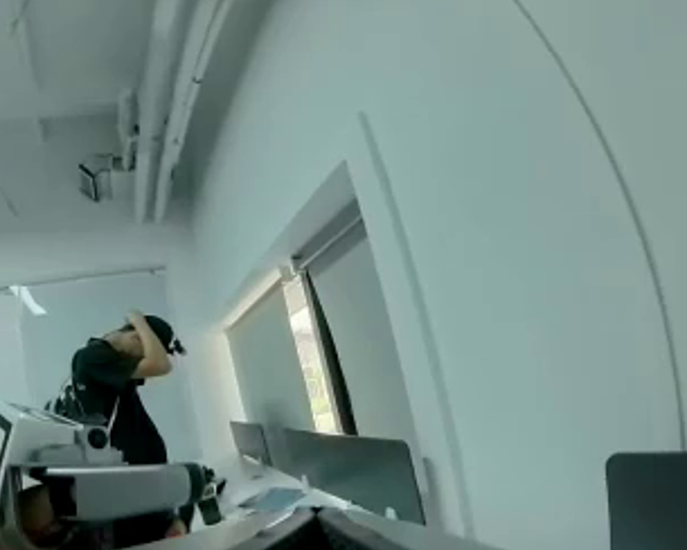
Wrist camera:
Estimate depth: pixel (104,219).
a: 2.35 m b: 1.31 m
a

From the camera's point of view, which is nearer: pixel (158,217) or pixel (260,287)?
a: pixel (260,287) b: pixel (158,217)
a

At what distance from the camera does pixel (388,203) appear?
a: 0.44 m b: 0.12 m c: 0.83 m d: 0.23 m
c

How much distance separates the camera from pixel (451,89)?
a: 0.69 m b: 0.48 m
a

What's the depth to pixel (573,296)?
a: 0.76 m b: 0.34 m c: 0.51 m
c

